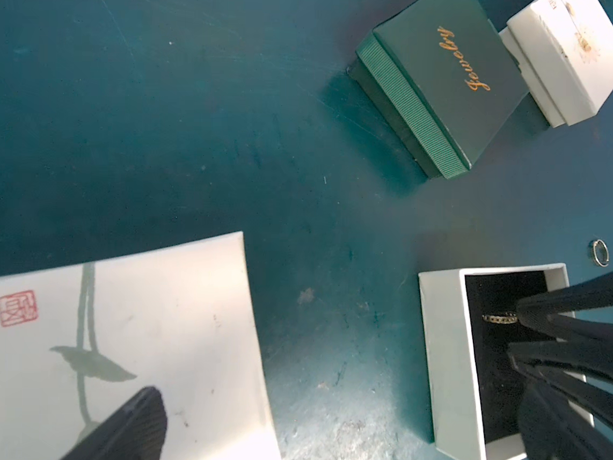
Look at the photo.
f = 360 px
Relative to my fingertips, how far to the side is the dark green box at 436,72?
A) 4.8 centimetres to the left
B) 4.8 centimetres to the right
B
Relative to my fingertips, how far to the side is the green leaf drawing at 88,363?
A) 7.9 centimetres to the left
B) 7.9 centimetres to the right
A
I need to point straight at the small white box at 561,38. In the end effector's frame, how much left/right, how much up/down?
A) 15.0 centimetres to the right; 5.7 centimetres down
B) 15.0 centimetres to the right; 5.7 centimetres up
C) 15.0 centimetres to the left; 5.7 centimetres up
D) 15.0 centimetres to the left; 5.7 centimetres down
B
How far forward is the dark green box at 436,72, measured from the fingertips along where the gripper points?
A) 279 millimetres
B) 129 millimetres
B
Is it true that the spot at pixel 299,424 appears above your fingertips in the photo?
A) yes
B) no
B
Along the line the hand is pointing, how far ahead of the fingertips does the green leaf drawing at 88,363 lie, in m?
0.013 metres.
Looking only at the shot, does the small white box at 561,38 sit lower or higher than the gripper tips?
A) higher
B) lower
A
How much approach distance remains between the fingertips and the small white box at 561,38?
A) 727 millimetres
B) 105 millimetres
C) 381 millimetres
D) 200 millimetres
D
